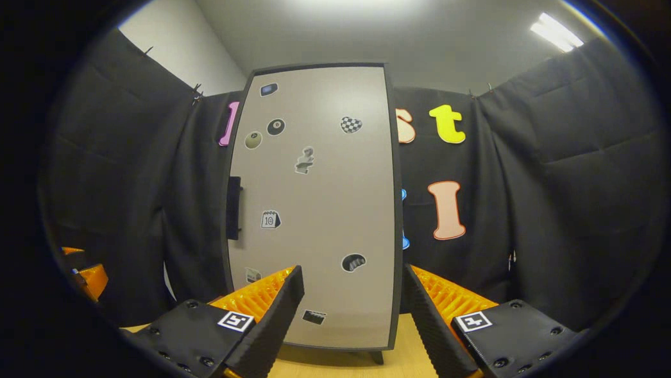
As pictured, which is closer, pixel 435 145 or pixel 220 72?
pixel 435 145

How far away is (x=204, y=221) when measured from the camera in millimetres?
843

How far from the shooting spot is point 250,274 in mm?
387

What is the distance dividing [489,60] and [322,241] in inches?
106.26

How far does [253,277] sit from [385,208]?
1.084ft

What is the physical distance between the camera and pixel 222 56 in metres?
1.723

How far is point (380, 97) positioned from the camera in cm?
41.2

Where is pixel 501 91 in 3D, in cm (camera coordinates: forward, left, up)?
(67.0, -83.6, 57.1)

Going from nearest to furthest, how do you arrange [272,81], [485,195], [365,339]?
[365,339] → [272,81] → [485,195]

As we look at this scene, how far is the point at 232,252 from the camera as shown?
400mm

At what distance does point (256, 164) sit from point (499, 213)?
0.990 metres

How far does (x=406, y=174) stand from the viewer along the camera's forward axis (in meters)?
0.914

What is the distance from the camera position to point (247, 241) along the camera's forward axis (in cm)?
40.1

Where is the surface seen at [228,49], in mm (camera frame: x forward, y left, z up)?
(1686, 1385, 1911)

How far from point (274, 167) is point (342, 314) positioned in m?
0.381

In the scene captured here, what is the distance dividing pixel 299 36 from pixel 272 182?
2.309 meters

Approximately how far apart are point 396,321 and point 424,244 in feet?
2.035

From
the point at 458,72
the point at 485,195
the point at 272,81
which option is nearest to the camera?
the point at 272,81

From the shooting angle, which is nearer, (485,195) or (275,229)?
(275,229)

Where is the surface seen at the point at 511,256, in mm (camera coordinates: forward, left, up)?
(615, -778, -356)

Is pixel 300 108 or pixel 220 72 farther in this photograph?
pixel 220 72

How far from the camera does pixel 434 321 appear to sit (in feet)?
0.227

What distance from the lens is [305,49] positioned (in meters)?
1.893
